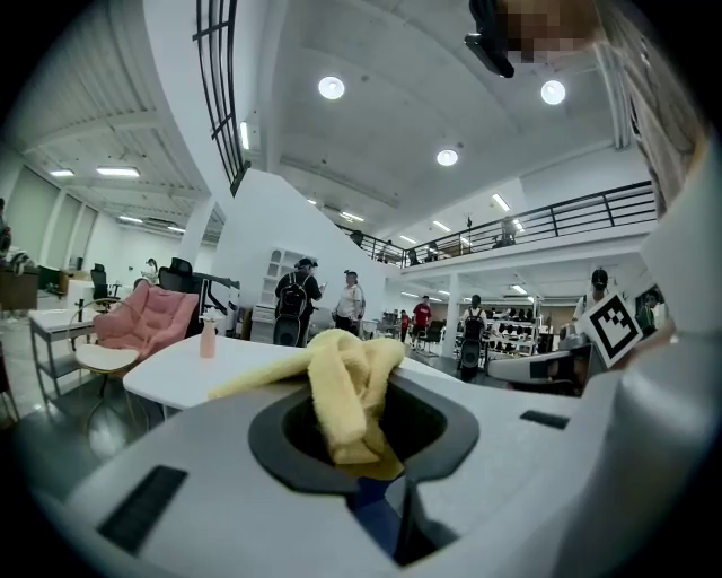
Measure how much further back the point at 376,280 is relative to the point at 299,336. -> ~2.5 meters
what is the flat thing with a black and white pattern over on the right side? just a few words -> a square printed marker
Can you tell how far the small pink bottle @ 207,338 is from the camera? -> ~0.5 meters
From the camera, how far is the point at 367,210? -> ~8.3 meters
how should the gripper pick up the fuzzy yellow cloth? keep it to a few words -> pinch a fold and lift gently
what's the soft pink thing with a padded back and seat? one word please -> chair
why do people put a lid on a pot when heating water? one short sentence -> the lid traps heat so the water boils faster.
